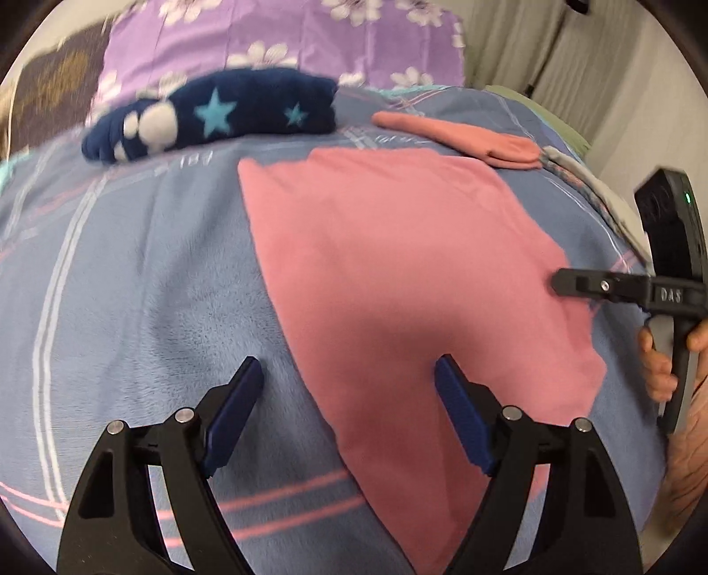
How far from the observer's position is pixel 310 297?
127mm

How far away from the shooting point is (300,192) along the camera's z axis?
0.182 metres

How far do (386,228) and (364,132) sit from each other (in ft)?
0.694

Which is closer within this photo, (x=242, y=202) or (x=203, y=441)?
(x=203, y=441)

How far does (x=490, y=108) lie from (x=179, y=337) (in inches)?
34.12

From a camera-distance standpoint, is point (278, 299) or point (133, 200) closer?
point (278, 299)

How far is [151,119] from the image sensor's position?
0.694 feet

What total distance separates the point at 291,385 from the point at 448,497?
0.087 meters

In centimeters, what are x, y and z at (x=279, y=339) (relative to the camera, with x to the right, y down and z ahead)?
(-3.4, 2.4, 12.6)

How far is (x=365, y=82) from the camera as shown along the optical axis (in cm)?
75.0

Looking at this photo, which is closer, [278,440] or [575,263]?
[278,440]

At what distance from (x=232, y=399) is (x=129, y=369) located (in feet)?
0.232

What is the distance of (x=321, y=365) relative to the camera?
113mm

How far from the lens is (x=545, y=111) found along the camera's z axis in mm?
685

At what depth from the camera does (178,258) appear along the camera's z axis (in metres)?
0.142

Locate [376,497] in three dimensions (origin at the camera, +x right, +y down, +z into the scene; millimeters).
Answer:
(11, 86, 86)

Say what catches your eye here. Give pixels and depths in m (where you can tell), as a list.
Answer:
- blue blanket [133, 264]: 0.134 m
- folded orange garment [463, 136]: 0.293 m
- purple flowered pillow [266, 39]
- pink garment [397, 264]: 0.147 m

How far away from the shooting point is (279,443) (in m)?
0.097
